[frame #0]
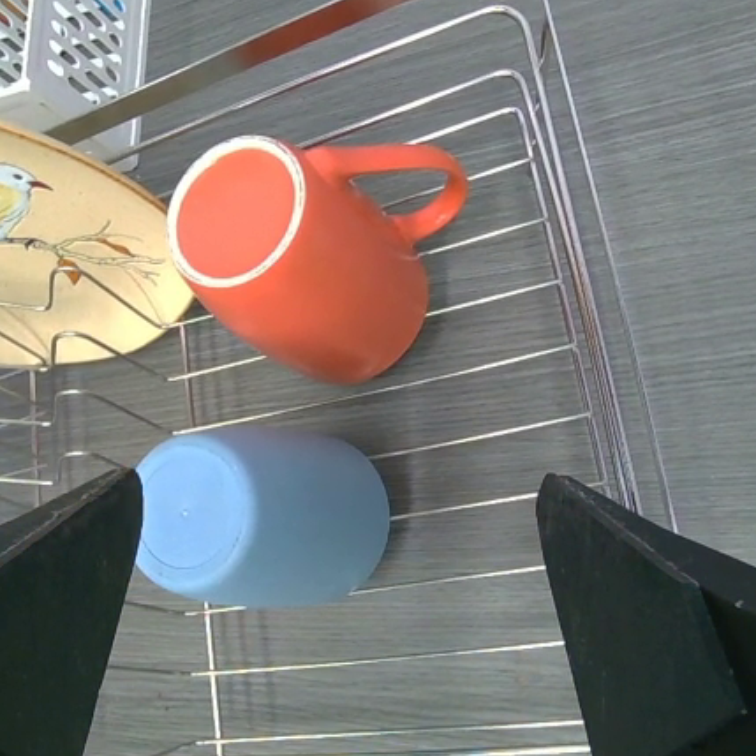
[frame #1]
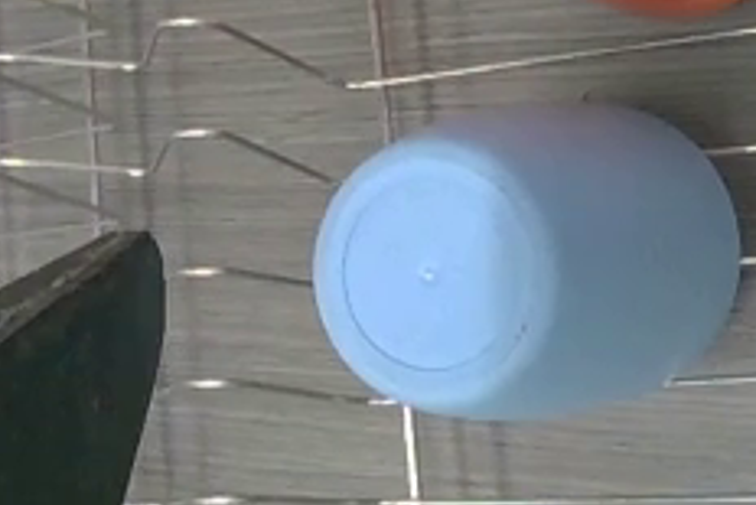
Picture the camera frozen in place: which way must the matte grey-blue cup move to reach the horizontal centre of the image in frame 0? right
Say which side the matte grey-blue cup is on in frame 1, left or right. right
